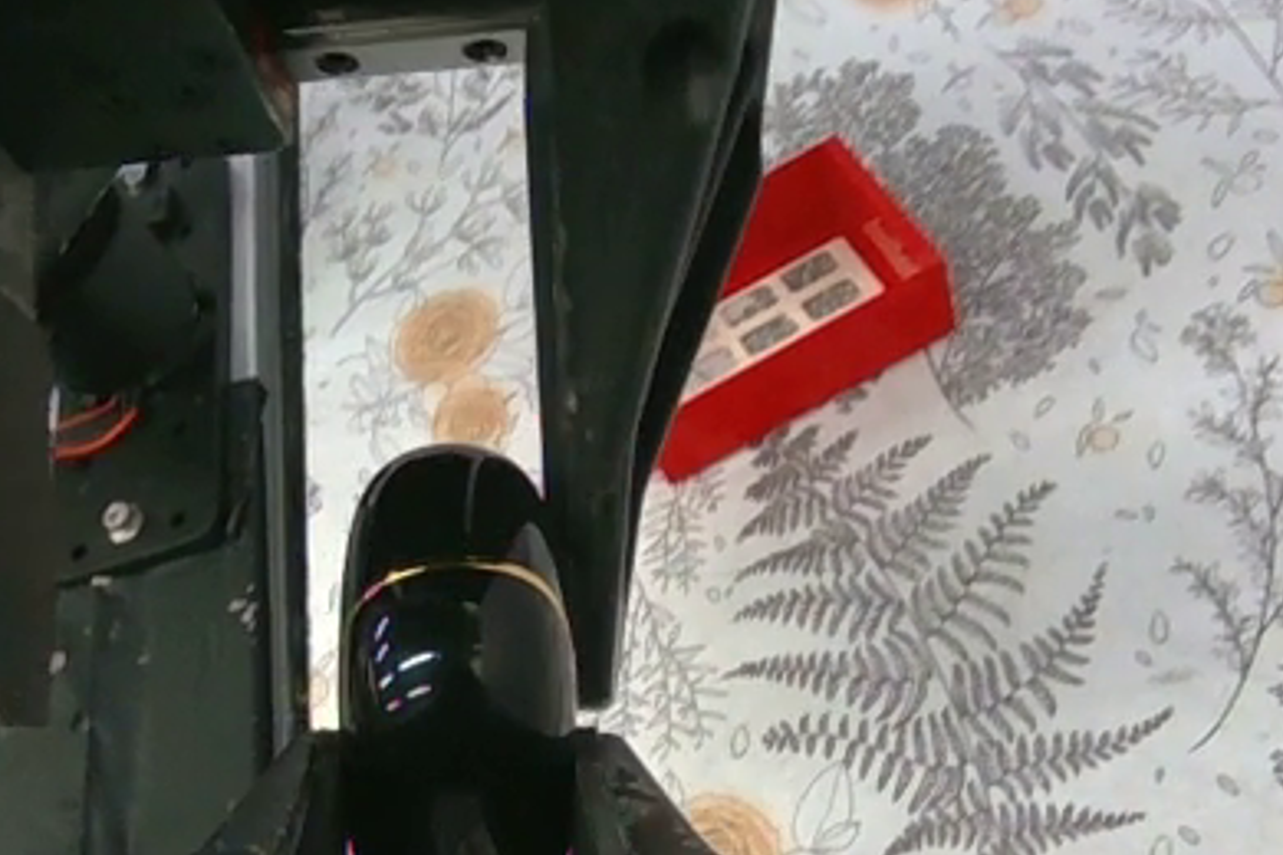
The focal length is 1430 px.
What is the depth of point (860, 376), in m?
0.42
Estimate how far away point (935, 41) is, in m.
0.48
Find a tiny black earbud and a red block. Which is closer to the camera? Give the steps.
Tiny black earbud: at (458, 685), depth ~ 12.9 cm
Red block: at (837, 307), depth ~ 43.8 cm
Compare the depths: 12.9 < 43.8
Closer: tiny black earbud
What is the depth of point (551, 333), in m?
0.15
